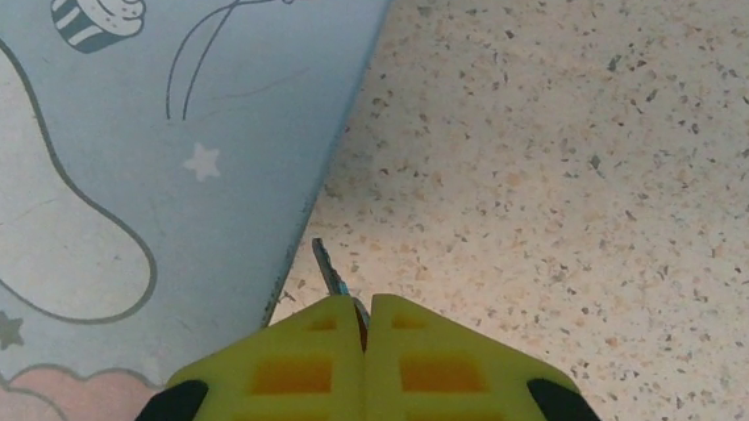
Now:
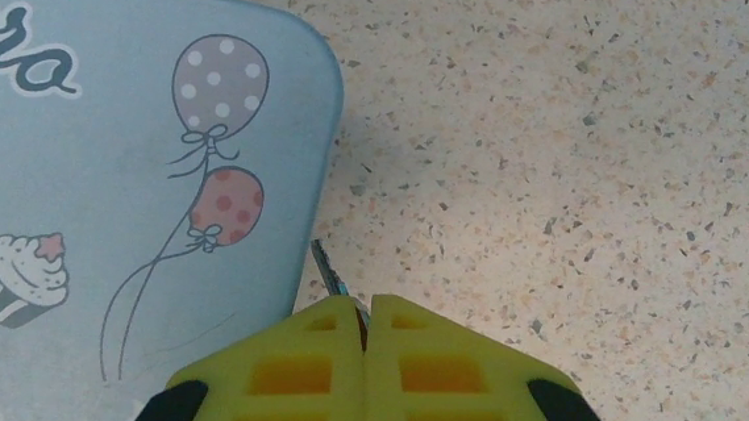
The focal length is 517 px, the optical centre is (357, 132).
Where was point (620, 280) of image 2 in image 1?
[681, 124]
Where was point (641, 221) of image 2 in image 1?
[706, 66]
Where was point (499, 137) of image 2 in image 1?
out of view
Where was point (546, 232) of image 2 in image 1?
[610, 68]
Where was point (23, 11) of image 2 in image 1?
out of view
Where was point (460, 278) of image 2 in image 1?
[522, 107]
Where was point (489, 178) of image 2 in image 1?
[556, 9]
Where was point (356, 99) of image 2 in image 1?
out of view
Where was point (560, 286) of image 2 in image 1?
[620, 124]
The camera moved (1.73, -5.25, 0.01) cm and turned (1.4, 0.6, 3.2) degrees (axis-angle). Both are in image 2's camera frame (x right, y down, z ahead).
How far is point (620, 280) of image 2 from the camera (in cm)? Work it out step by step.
Same point in image 1: (681, 124)
Lens distortion: small
Corrected for the turn = (681, 124) rotated by (-1.4, -0.6, -3.2) degrees = (673, 119)
Shift in y = 119 − 280 = -161 px
Pixels from centre = 119 − 132 = -13 px
Depth = (focal length × move down − pixels from centre × move ahead) / shift = (517 × (-5.25) − (-13) × 0.01) / (-161) = (-2714.25 − (-0.13)) / (-161) = -2714.12 / (-161) = 16.9 cm
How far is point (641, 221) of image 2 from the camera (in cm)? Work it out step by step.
Same point in image 1: (706, 66)
Lens distortion: small
Corrected for the turn = (706, 66) rotated by (-1.4, -0.6, -3.2) degrees = (693, 60)
Shift in y = 60 − 221 = -161 px
Pixels from centre = 60 − 132 = -72 px
Depth = (focal length × move down − pixels from centre × move ahead) / shift = (517 × (-5.25) − (-72) × 0.01) / (-161) = (-2714.25 − (-0.72)) / (-161) = -2713.53 / (-161) = 16.9 cm
